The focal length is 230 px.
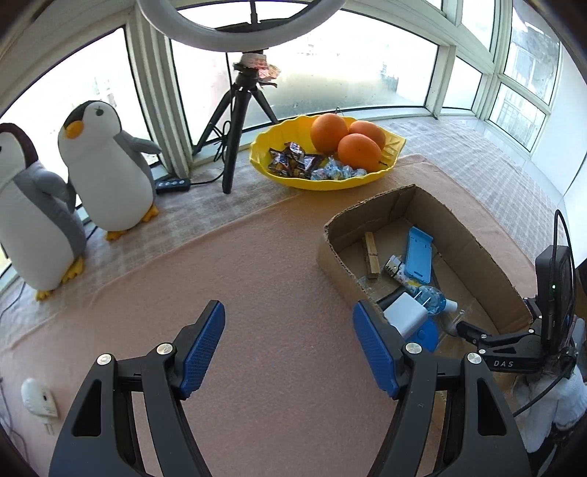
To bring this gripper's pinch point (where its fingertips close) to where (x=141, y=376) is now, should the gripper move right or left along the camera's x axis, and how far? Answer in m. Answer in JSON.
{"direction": "left", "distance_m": 0.050}

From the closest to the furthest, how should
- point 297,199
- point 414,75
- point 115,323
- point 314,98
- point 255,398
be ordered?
point 255,398
point 115,323
point 297,199
point 314,98
point 414,75

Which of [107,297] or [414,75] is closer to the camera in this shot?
[107,297]

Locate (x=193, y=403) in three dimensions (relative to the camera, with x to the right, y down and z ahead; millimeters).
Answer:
(-93, 153, 163)

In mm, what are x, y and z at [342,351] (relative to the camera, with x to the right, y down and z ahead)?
(52, 105, 199)

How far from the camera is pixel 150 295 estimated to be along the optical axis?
0.754ft

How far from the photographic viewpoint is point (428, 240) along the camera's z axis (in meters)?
0.26

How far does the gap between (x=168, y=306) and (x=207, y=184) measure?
21.3 centimetres

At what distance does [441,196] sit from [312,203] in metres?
0.25

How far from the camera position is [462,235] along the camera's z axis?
0.22m

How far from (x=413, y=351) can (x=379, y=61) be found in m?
0.67

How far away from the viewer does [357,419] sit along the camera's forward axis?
156 millimetres

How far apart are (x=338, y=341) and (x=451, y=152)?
590 mm

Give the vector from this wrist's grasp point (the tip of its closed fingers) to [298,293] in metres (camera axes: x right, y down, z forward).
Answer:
(0.010, 0.018, 0.107)

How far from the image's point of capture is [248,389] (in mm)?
176

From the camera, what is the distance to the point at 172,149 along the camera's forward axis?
0.31m

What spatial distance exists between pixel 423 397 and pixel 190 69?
0.45m

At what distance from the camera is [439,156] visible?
44.3cm

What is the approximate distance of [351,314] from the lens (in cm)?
22.3

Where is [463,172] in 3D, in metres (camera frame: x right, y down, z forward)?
(0.424, -0.174, 0.409)

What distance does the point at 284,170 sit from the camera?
0.32 meters

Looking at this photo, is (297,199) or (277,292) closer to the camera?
(277,292)

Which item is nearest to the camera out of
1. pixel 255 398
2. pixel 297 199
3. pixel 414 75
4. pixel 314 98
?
pixel 255 398

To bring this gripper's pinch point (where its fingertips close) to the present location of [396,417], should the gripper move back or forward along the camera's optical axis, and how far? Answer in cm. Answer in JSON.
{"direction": "back", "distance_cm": 8.6}

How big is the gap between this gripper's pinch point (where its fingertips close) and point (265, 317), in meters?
0.10

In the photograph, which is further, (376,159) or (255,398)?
(376,159)

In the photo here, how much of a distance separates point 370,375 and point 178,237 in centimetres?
28.8
